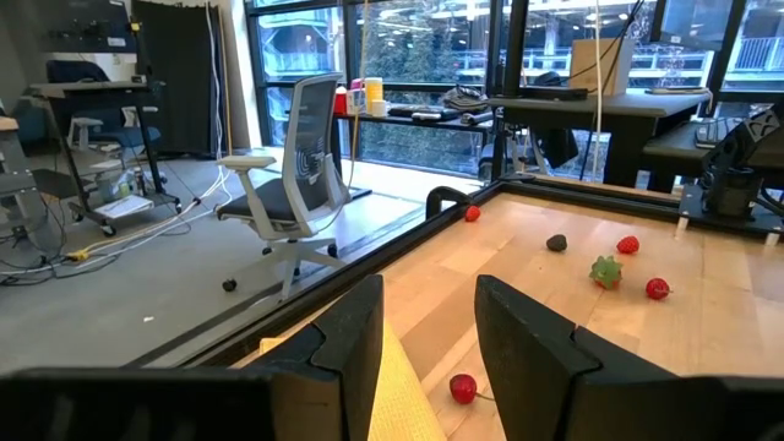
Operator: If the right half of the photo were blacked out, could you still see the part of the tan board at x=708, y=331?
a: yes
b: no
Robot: b
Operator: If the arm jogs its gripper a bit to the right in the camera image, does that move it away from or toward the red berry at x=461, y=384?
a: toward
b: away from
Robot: a
